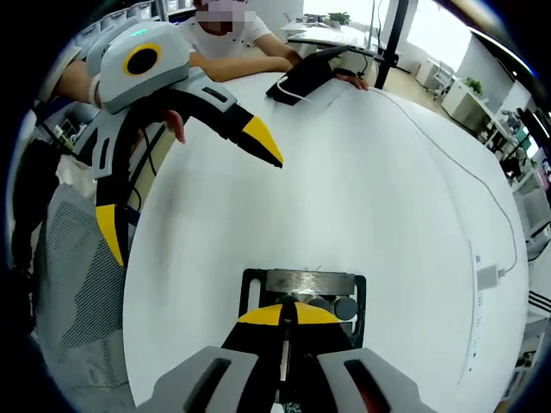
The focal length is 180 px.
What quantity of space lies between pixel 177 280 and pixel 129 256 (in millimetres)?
100

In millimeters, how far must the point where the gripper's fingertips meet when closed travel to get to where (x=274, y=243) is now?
89

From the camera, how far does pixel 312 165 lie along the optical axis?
0.252m

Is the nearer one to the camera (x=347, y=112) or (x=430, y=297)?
(x=430, y=297)

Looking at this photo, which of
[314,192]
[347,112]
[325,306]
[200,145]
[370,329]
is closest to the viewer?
[325,306]

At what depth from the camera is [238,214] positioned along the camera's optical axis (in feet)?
0.722

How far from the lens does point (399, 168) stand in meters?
0.259

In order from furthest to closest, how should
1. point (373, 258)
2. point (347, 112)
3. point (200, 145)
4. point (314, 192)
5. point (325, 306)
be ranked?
point (347, 112) > point (200, 145) > point (314, 192) > point (373, 258) > point (325, 306)

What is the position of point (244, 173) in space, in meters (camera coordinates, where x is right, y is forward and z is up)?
(-0.055, 0.245, 0.063)

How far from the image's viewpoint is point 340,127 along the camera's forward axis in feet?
0.952

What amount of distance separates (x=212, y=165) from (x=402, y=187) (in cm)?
29.8

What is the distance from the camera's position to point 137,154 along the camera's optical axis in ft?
3.410

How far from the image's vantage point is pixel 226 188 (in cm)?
23.5

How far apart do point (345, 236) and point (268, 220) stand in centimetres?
9.5

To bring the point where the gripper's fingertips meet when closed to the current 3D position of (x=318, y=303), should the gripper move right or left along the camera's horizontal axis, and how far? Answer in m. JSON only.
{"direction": "right", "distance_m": 0.022}

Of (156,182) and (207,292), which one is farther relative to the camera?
(156,182)

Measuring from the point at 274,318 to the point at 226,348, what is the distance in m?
0.032

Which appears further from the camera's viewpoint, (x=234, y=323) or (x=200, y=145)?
(x=200, y=145)

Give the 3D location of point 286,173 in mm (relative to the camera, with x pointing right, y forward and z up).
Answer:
(3, 246, 62)

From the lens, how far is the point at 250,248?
20.4 cm

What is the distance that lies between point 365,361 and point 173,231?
0.242 meters

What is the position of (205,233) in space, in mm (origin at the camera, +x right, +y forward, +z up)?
(-97, 210, -19)

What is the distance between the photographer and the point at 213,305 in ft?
0.580

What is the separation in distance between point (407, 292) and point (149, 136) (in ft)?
5.942

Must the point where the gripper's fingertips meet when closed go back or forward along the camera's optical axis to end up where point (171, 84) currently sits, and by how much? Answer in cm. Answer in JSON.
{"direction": "back", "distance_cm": 2.4}

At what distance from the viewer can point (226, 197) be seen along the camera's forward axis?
0.230 meters

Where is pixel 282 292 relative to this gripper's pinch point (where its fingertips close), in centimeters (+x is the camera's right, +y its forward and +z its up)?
(-0.5, 2.0, 0.0)
